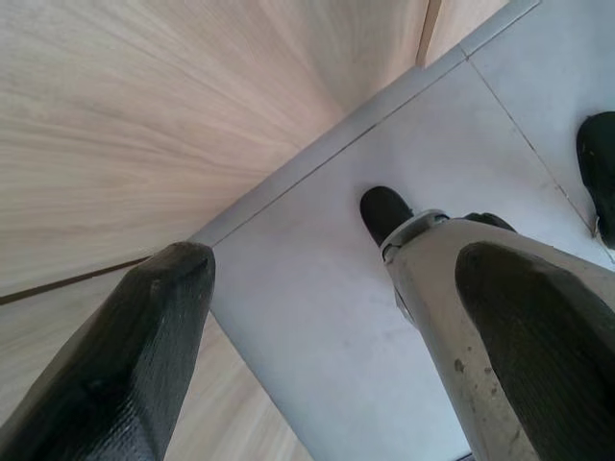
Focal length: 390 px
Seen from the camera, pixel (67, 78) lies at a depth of 0.176 meters.
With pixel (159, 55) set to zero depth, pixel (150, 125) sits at 0.054 meters.
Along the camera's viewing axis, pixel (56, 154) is 0.220 meters out.
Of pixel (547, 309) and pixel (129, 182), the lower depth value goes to pixel (547, 309).
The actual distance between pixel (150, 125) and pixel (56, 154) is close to 0.058 meters.
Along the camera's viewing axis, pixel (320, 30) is 0.281 meters out.
